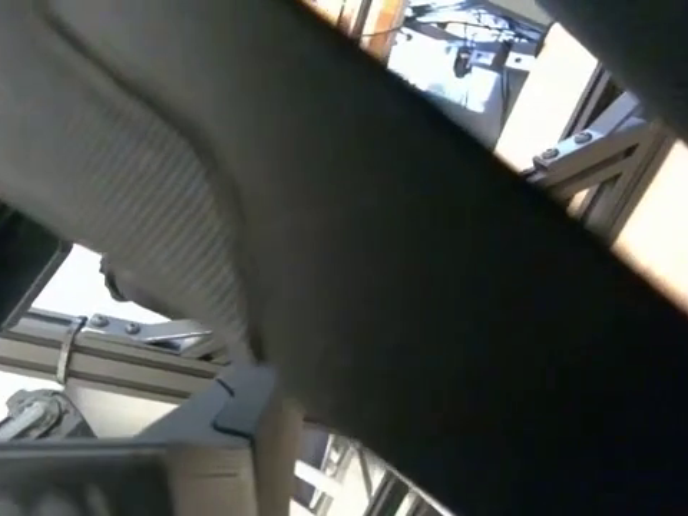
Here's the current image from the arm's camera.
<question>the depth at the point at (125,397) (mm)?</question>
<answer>It's roughly 277 mm from the lens.</answer>
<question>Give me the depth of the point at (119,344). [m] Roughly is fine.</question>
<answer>Around 0.27 m.</answer>
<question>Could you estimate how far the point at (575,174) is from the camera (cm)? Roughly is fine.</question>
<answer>It's about 27 cm away.</answer>
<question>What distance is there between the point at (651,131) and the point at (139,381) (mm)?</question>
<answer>About 332 mm, straight-line.</answer>
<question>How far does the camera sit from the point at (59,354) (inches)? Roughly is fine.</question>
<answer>Estimated at 11 in.</answer>
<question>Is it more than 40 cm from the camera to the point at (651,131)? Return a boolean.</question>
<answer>false</answer>
